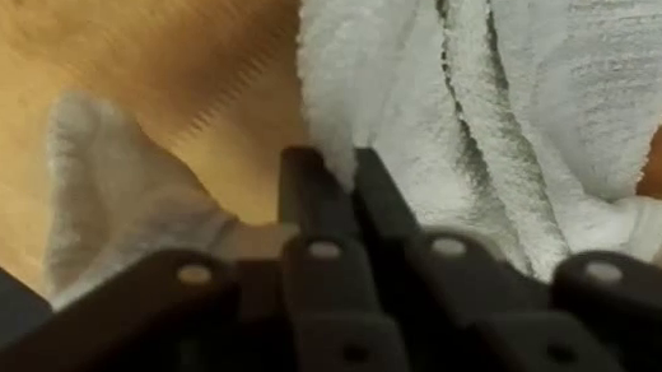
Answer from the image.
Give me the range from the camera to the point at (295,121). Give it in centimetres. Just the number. 31.6
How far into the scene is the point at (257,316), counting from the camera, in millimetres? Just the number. 124
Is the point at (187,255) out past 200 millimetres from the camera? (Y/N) N
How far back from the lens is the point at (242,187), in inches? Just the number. 12.8
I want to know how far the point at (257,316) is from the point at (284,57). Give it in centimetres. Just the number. 19.0
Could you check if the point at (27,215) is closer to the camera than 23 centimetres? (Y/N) N
